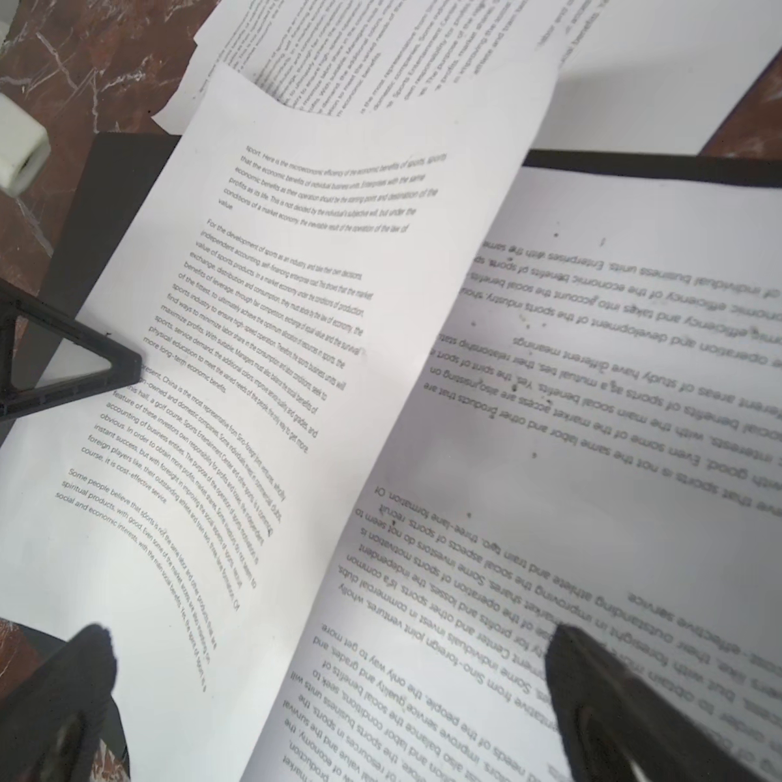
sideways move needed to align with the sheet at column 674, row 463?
10.8 cm to the right
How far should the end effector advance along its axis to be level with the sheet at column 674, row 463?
4.8 cm
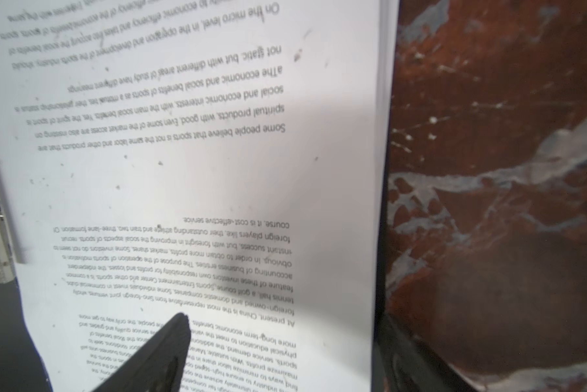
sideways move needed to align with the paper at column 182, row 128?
4.3 cm to the left
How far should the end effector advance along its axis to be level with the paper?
4.0 cm
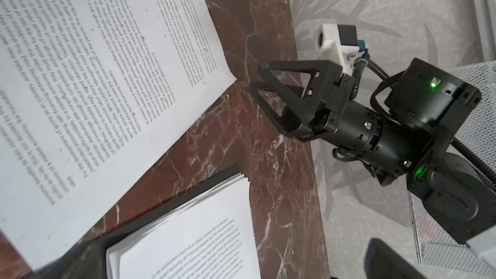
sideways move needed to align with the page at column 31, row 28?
13.9 cm to the left
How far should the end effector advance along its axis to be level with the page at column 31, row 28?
13.1 cm
